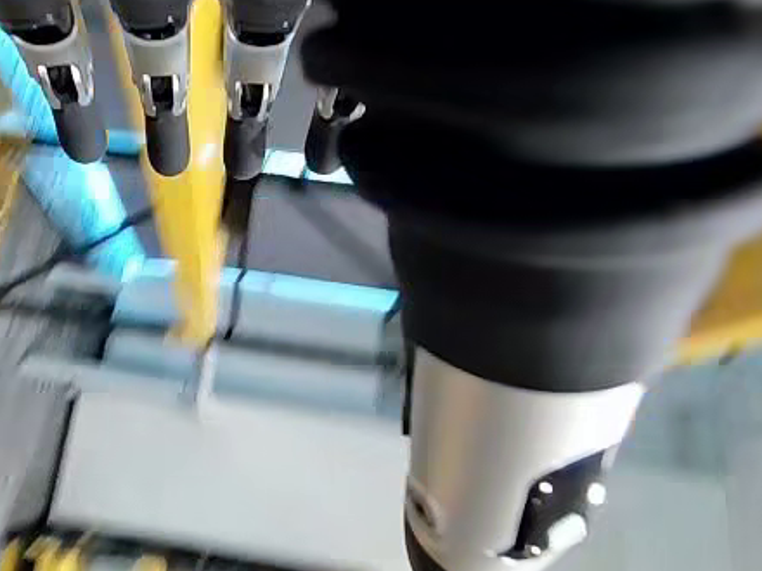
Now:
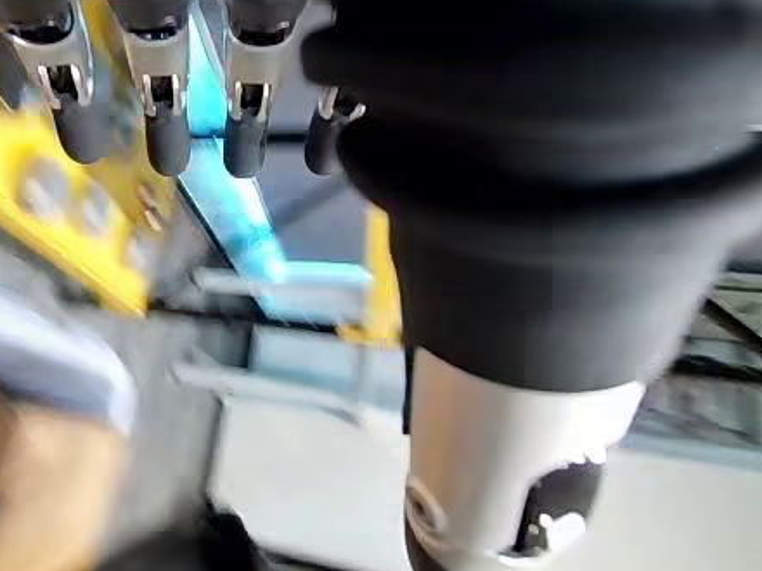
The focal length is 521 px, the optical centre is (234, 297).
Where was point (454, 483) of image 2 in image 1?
on the gripper
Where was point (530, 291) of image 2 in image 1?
on the gripper
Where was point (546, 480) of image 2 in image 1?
on the gripper
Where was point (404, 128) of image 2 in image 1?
on the gripper
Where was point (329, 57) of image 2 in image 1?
on the gripper
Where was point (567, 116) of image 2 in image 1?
on the gripper
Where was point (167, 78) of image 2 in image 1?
on the gripper
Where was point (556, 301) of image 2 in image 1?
on the gripper
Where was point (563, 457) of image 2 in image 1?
on the gripper
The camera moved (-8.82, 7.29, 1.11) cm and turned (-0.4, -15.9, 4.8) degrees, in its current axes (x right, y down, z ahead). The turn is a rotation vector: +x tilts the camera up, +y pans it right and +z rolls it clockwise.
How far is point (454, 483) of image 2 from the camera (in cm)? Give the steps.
Same point in image 1: it moves with the camera, so can't triangulate
Depth ≈ 11.1 cm
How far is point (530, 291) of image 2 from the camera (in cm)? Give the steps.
Same point in image 1: it moves with the camera, so can't triangulate
Depth ≈ 6.8 cm
